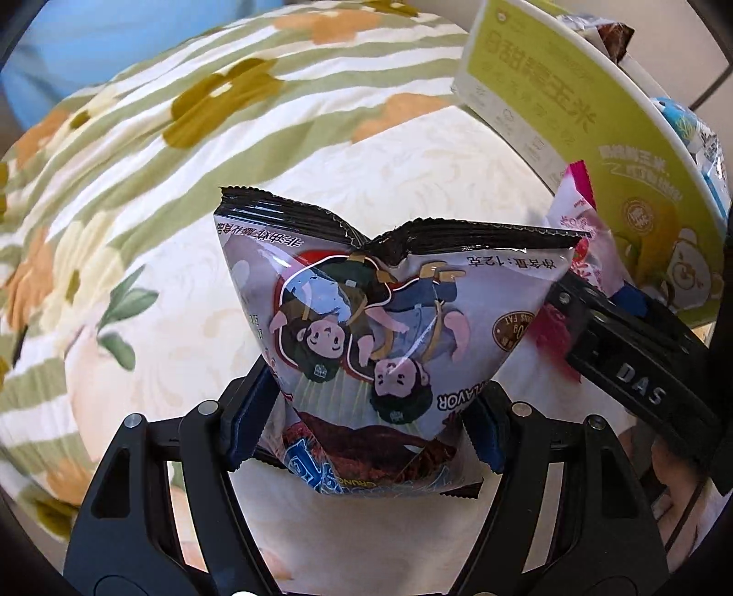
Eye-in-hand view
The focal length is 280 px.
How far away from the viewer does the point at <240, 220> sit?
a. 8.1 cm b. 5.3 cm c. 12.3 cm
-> a
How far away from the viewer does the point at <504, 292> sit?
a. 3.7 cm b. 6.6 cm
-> b
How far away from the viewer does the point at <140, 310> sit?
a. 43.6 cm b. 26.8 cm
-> b
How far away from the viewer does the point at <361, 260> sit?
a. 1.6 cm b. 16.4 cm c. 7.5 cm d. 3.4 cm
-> c
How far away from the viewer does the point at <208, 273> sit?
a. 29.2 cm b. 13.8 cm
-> a
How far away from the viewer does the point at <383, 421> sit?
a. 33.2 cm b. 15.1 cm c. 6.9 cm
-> c
